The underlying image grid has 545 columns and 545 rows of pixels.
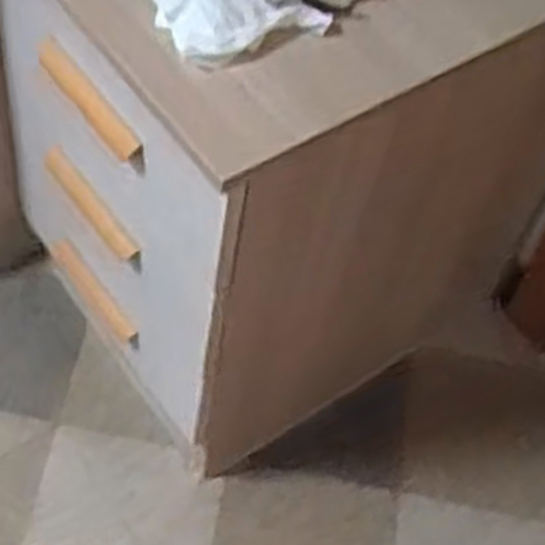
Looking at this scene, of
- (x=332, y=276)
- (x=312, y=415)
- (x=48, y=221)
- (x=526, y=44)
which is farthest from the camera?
(x=312, y=415)

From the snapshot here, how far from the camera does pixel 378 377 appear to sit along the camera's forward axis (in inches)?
56.01

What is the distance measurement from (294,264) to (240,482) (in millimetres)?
423

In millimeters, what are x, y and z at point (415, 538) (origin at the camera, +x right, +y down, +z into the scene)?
(169, 315, 1306)

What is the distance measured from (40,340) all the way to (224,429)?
30.7cm

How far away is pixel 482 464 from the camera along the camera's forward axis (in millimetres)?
1357

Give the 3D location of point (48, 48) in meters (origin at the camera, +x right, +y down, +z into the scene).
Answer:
(-0.210, -0.210, 0.997)

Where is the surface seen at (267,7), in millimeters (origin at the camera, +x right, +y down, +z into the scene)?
(-4, -216, 876)

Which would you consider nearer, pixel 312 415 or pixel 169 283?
pixel 169 283

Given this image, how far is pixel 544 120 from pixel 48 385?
0.719 m

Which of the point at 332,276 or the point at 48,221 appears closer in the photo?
the point at 332,276

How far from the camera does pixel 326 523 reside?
131.0 centimetres

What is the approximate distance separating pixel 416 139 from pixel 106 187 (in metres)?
0.341

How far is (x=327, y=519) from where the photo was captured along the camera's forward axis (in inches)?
51.70

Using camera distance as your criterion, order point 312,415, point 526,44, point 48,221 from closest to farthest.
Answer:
point 526,44, point 48,221, point 312,415

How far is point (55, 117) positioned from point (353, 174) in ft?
1.151

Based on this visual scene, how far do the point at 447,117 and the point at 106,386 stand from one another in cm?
65.9

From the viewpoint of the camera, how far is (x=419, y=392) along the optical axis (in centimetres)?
139.1

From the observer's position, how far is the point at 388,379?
56.06 inches

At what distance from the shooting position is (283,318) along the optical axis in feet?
3.605

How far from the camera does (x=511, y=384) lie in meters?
1.393

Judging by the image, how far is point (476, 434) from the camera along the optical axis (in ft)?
4.492
